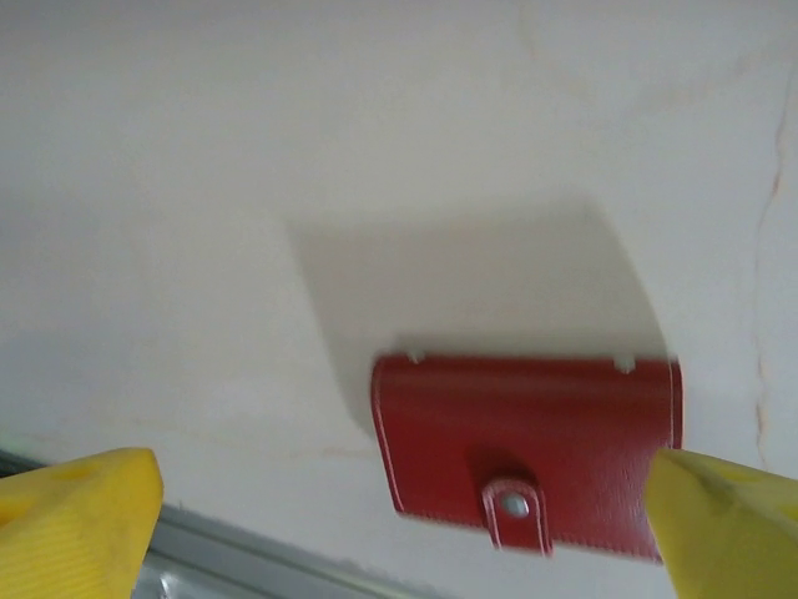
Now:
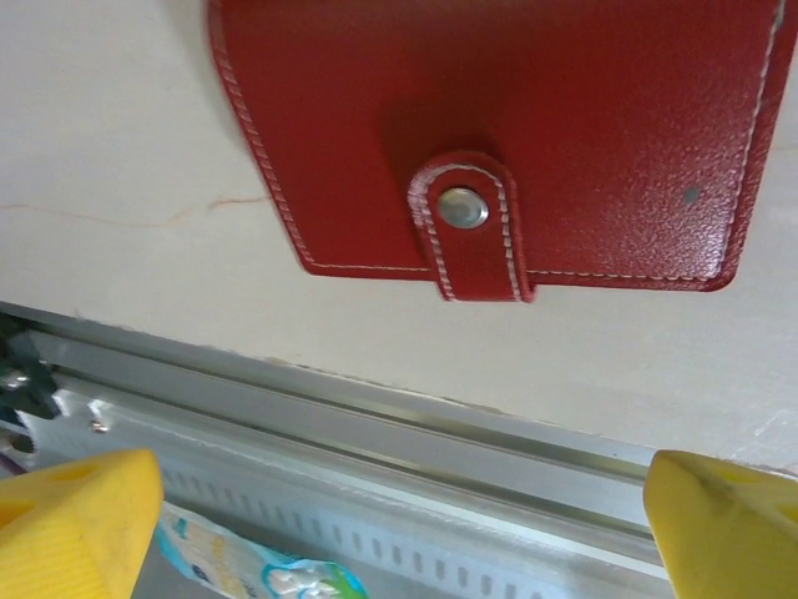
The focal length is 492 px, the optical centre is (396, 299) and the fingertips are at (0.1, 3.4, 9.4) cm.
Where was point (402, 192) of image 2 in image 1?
[475, 486]
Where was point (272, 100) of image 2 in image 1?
[400, 426]
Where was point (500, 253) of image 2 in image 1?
[535, 531]
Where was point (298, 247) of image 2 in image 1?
[396, 501]
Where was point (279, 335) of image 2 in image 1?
[356, 544]
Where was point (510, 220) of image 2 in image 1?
[541, 515]
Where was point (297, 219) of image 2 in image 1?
[400, 487]
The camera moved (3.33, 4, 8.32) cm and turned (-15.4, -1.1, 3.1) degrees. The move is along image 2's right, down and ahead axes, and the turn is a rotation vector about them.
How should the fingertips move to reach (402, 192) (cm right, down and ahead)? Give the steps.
In image 1: (475, 486)
Lens distortion: small
Without the rotation = (475, 486) rotated by (15.4, 1.1, -3.1) degrees = (486, 342)
Disparity in y = 342 - 192 = 150 px
Pixels from centre = 342 - 299 = 43 px
Depth = (focal length * move down - pixels from centre * move ahead) / disparity = (492 * 4 - 43 * 8.32) / 150 = (1968 - 357.76) / 150 = 1610.24 / 150 = 10.7 cm
Right of the camera = (x - centre x) * depth / focal length = (402 - 396) * 10.7 / 492 = 0.1 cm
Down from the camera = (y - centre y) * depth / focal length = (192 - 299) * 10.7 / 492 = -2.3 cm
Offset = (right, down, depth) - fingertips = (0.1, -2.3, 10.7) - (0.1, 3.4, 9.4) = (0.0, -5.7, 1.3) cm
Between the fingers? no
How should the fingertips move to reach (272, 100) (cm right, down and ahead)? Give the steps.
In image 1: (400, 426)
Lens distortion: small
Without the rotation = (400, 426) rotated by (15.4, 1.1, -3.1) degrees = (412, 290)
Disparity in y = 290 - 100 = 190 px
Pixels from centre = 290 - 299 = -9 px
Depth = (focal length * move down - pixels from centre * move ahead) / disparity = (492 * 4 - (-9) * 8.32) / 190 = (1968 - (-74.88)) / 190 = 2042.88 / 190 = 10.8 cm
Right of the camera = (x - centre x) * depth / focal length = (272 - 396) * 10.8 / 492 = -2.7 cm
Down from the camera = (y - centre y) * depth / focal length = (100 - 299) * 10.8 / 492 = -4.4 cm
Offset = (right, down, depth) - fingertips = (-2.7, -4.4, 10.8) - (0.1, 3.4, 9.4) = (-2.8, -7.8, 1.4) cm
Between the fingers? no
